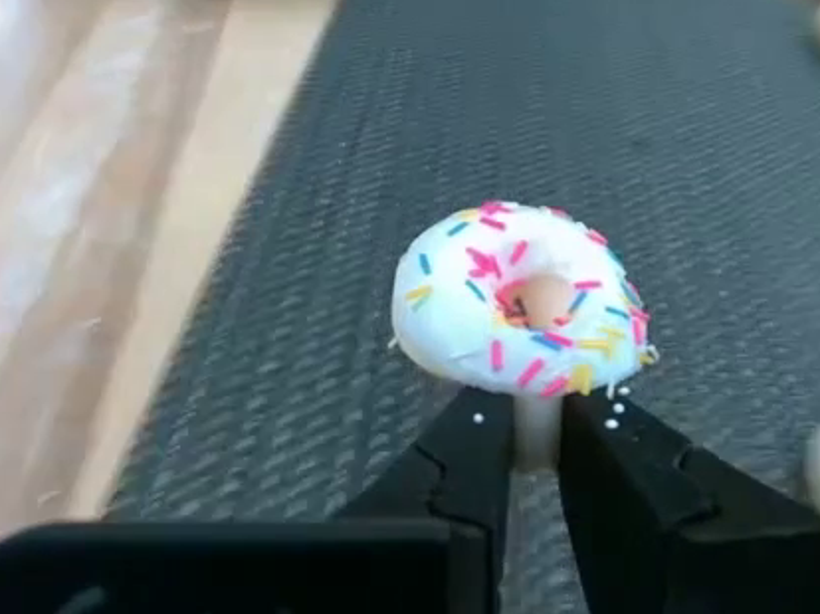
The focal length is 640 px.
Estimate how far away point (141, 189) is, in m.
0.189
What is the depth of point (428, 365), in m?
0.096
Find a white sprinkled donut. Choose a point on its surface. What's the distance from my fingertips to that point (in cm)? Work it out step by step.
Where the fingertips would meet: pixel (530, 391), depth ~ 10.9 cm
White sprinkled donut: pixel (508, 246), depth ~ 10.8 cm
Ahead = object depth - fingertip depth = 10.8 - 10.9 = -0.1 cm
Right of the fingertips ~ -0.4 cm
Down from the fingertips ~ -2.4 cm
Total distance = sqrt(ahead**2 + right**2 + down**2) = sqrt((-0.1)**2 + (-0.4)**2 + (-2.4)**2) = 2.4 cm
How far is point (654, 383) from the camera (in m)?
0.176
